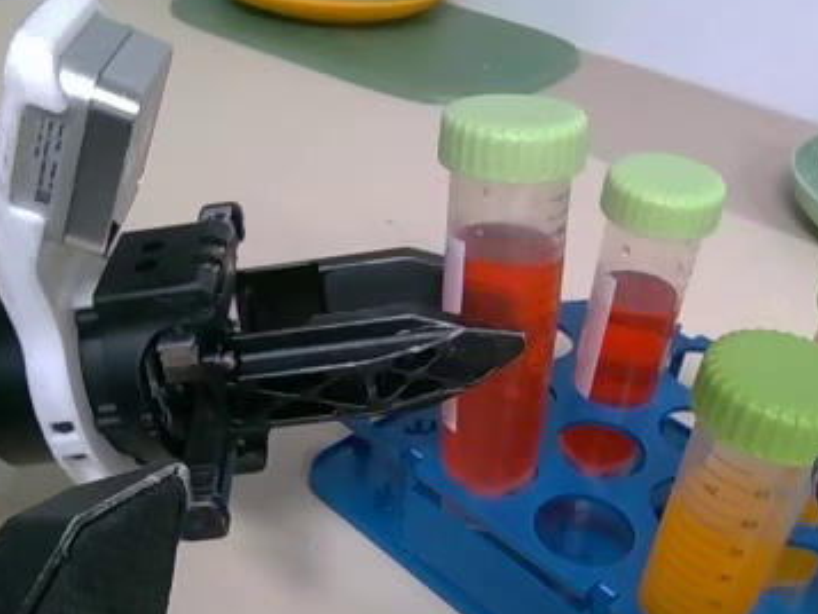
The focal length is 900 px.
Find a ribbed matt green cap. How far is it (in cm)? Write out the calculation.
Pixel: (502, 140)
Opposite edges: (441, 138), (587, 138)
Size in pixels = 587 - 441 = 146 px
Real size ≈ 3.3 cm
Distance from the camera = focal length · real size / size in pixels = 900 · 3.3 / 146 = 20.3 cm
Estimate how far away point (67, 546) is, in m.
0.07
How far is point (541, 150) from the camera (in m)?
0.20
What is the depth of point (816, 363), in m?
0.18
